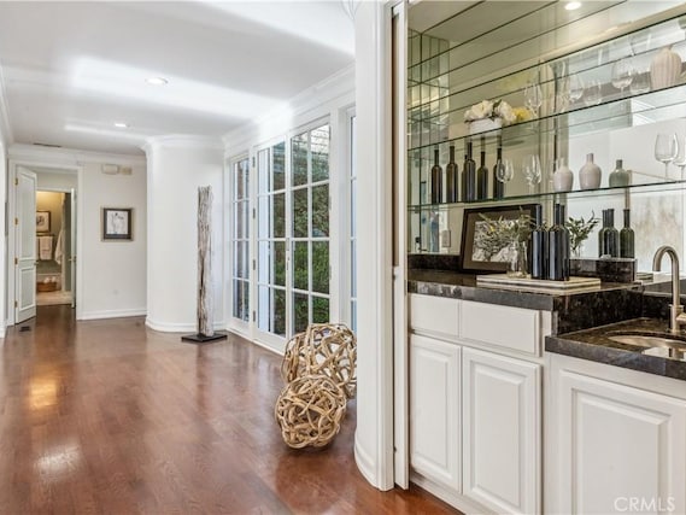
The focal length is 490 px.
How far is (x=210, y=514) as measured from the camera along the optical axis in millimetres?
2062

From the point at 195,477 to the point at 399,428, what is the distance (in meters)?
1.03

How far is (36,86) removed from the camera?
4086 millimetres

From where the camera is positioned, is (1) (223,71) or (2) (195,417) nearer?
(2) (195,417)

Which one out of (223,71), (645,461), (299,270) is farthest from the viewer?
(299,270)

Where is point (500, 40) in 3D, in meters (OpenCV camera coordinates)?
(0.87, -1.20, 2.66)

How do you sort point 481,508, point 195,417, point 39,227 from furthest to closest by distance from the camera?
point 39,227
point 195,417
point 481,508

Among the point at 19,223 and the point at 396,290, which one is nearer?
the point at 396,290

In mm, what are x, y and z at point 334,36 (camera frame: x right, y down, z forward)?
(-53, -1415, 3122)

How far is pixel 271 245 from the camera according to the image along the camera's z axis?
5223 millimetres

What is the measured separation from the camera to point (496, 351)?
1.84 meters

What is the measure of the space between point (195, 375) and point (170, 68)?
247 centimetres

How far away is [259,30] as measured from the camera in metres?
3.03

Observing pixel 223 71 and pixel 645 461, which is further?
pixel 223 71

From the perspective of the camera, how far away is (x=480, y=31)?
275 centimetres

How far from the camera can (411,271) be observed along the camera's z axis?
2.65 meters

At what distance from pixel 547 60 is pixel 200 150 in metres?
4.84

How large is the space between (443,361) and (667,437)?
2.84 ft

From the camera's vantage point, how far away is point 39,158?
6.93m

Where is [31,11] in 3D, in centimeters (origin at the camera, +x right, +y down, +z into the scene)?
(-175, -139, 280)

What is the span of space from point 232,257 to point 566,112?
4.83 m

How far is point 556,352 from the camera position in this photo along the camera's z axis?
1.62 meters

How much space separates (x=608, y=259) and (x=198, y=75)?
126 inches
